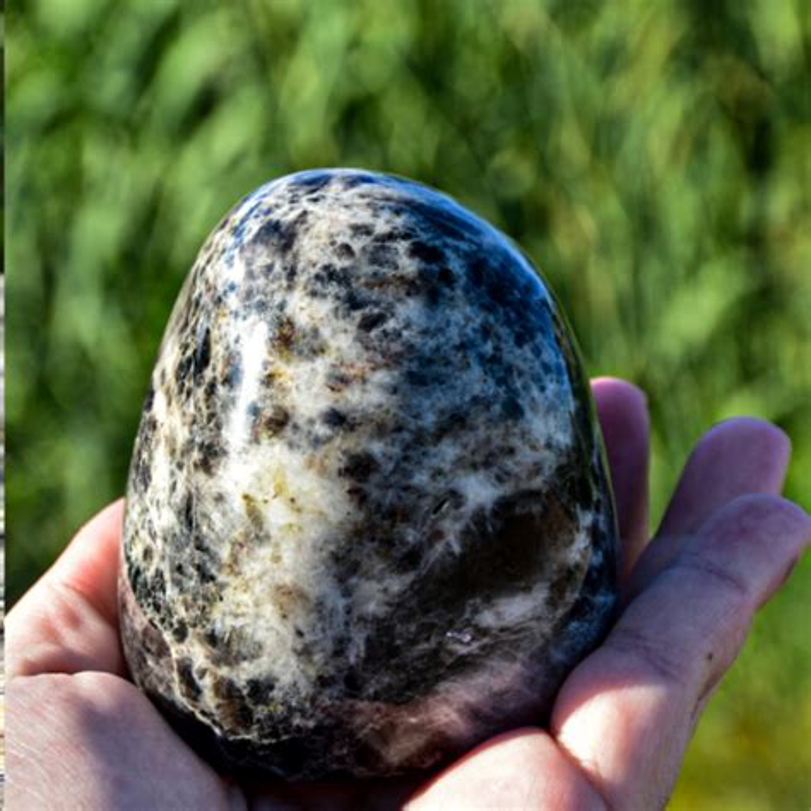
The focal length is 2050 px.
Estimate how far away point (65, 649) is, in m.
0.389
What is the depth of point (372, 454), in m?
0.351
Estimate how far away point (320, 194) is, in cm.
37.0
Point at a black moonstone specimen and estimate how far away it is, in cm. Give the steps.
Pixel: (361, 488)
Endpoints: (346, 775), (382, 175)
Size in the image = √((382 − 346)² + (775 − 175)²) = 601 px
Real size ≈ 10.5 cm
Depth = focal length × real size ÷ size in the image = 2050 × 10.5 ÷ 601 = 35.8 cm
